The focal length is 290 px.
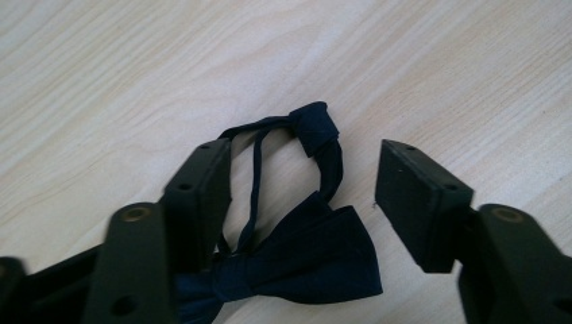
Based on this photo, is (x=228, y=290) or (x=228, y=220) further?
(x=228, y=220)

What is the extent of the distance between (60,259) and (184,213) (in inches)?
5.38

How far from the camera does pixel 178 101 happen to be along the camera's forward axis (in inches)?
6.37

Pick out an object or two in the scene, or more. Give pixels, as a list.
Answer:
- dark blue bow tie (297, 259)

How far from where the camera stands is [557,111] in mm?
137

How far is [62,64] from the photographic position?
0.174 m

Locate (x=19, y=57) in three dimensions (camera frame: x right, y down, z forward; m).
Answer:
(-0.163, -0.064, 0.178)

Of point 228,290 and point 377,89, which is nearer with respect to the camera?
point 228,290

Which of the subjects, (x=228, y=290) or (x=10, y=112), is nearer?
(x=228, y=290)

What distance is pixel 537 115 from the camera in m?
0.138

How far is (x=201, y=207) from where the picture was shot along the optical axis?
0.247 feet

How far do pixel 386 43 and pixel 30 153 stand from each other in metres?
0.210

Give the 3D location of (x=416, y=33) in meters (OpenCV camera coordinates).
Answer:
(0.067, -0.066, 0.150)

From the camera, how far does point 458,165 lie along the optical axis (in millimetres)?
140

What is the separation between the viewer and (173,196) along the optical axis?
0.074 m

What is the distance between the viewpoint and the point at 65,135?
0.553 ft

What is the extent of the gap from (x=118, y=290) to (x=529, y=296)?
7.2 cm

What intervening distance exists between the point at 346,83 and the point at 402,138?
0.040 m
